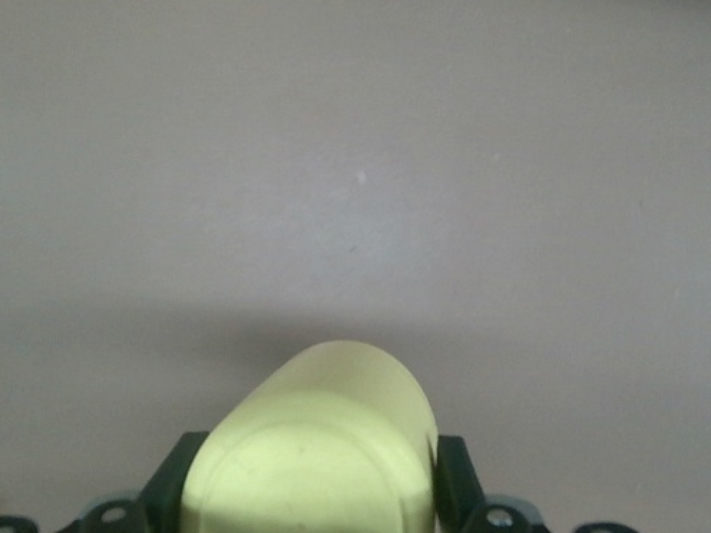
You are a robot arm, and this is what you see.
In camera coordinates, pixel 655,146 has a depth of 0.39 m.
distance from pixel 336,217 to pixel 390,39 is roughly 0.13 m
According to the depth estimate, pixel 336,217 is 0.38 m from the camera.
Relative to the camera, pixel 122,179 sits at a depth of 0.37 m.
